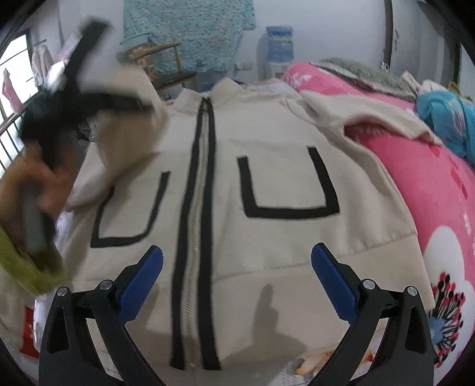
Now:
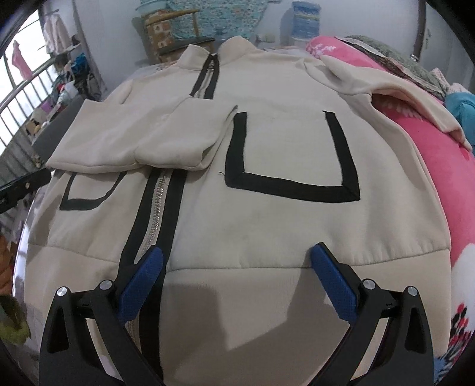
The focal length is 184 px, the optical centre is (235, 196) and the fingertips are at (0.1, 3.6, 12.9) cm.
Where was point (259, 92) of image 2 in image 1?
[254, 136]
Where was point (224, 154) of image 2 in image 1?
[238, 192]
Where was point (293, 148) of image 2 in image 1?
[287, 182]
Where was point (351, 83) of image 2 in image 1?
[327, 118]
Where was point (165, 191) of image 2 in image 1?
[197, 225]
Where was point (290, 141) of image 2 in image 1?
[284, 176]
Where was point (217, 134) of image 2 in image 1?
[230, 177]
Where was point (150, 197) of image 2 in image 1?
[185, 230]
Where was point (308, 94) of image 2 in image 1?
[292, 133]
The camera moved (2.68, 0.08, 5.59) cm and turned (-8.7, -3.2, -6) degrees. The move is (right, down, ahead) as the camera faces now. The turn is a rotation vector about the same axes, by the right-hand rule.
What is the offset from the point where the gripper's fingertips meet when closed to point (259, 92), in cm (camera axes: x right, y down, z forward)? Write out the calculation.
In image 1: (254, 136)
Lens distortion: too large to triangulate
Depth by eye: about 21.3 cm
Right of the camera: about 3.2 cm
Down from the camera: about -13.7 cm
From the fingertips = (right, down, depth) - fingertips = (3.2, -13.7, 21.3) - (0.1, 3.6, 12.9) = (3.1, -17.3, 8.4) cm
If I closed now, would that point be between the fingertips? no
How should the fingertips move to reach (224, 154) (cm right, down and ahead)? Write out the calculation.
In image 1: (238, 192)
Lens distortion: small
With the camera's turn undone = (238, 192) rotated by (8.7, 3.2, 6) degrees = (250, 165)
Shift in x = 250 - 224 = 26 px
Pixels from centre = 250 - 235 = 15 px
Depth = (focal length * move right - pixels from centre * move ahead) / shift = (184 * 2.68 - 15 * 5.59) / 26 = (493.12 - 83.85) / 26 = 409.27 / 26 = 15.7 cm
Right of the camera = (x - centre x) * depth / focal length = (224 - 235) * 15.7 / 184 = -0.9 cm
Down from the camera = (y - centre y) * depth / focal length = (154 - 196) * 15.7 / 184 = -3.6 cm
From the fingertips = (right, down, depth) - fingertips = (-0.9, -3.6, 15.7) - (0.1, 3.6, 12.9) = (-1.0, -7.2, 2.8) cm
If I closed now, would that point be between the fingertips? no
